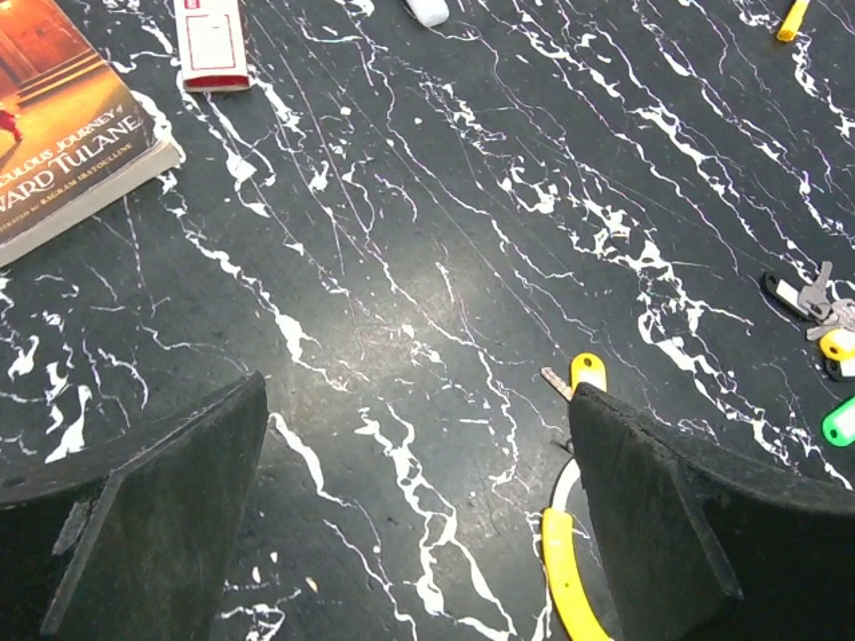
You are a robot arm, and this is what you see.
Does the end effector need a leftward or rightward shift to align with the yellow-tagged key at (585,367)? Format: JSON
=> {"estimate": "right"}
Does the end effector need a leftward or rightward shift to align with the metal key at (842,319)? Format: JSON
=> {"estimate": "right"}
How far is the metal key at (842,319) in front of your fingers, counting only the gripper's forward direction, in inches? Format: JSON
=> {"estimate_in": 6.6}
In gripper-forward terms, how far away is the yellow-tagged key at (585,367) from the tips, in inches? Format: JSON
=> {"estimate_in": 4.4}
